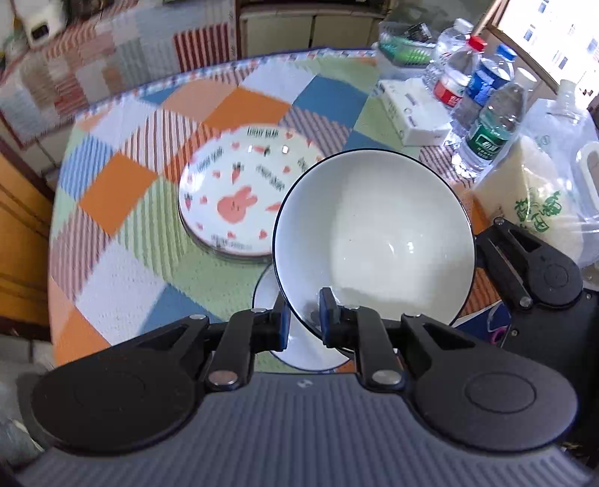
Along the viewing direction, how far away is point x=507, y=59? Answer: ~27.1 cm.
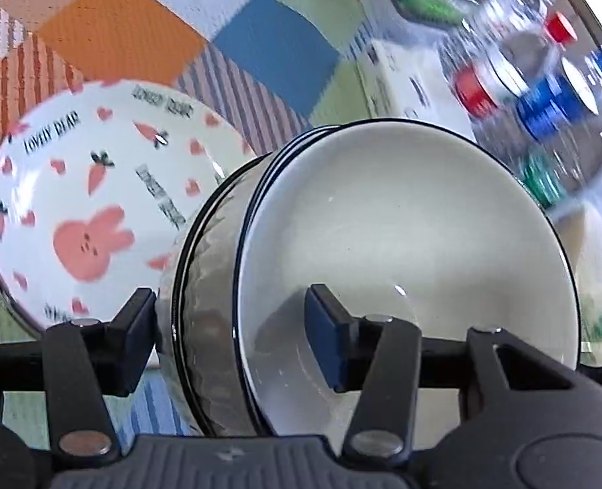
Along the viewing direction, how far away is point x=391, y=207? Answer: ~17.6 cm.
